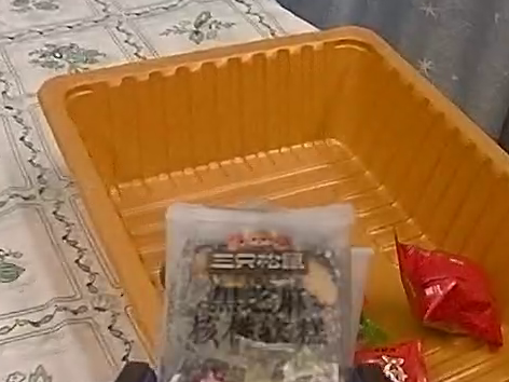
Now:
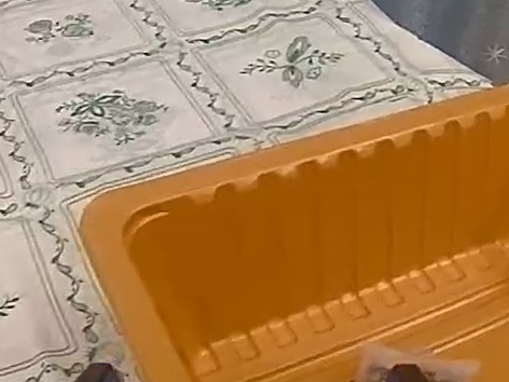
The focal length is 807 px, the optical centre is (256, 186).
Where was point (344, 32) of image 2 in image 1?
[238, 9]
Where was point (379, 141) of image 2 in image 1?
[231, 58]
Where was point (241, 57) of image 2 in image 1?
[161, 25]
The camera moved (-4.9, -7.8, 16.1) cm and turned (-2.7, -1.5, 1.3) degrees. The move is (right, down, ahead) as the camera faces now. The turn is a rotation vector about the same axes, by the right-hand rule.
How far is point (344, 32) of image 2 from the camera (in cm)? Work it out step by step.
Same point in image 1: (238, 9)
Lens distortion: small
Corrected for the turn = (238, 9) rotated by (2.7, 1.5, -1.3) degrees = (255, -31)
Shift in x = 255 - 344 = -89 px
Pixels from centre = 255 - 256 = -1 px
Depth = (focal length · move right - pixels from centre · move ahead) / shift = (807 · (-4.9) - (-1) · 16.1) / (-89) = (-3954.3 - (-16.1)) / (-89) = -3938.2 / (-89) = 44.2 cm
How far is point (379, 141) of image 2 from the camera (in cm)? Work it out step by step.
Same point in image 1: (231, 58)
Lens distortion: small
Corrected for the turn = (231, 58) rotated by (2.7, 1.5, -1.3) degrees = (249, 19)
Shift in x = 249 - 379 = -130 px
Pixels from centre = 249 - 256 = -7 px
Depth = (focal length · move right - pixels from centre · move ahead) / shift = (807 · (-4.9) - (-7) · 16.1) / (-130) = (-3954.3 - (-112.7)) / (-130) = -3841.6 / (-130) = 29.6 cm
